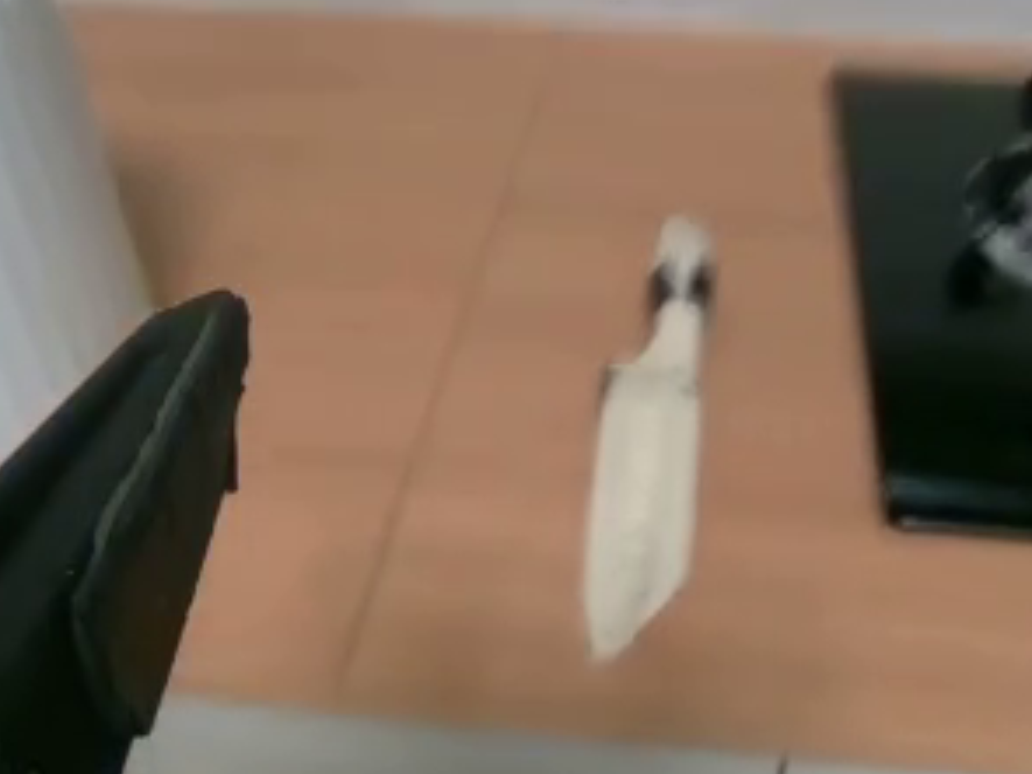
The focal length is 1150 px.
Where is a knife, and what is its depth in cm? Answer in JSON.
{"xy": [648, 415], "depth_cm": 47.6}
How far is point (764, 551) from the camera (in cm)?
44.2
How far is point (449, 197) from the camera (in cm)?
61.1
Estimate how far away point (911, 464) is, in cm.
46.3
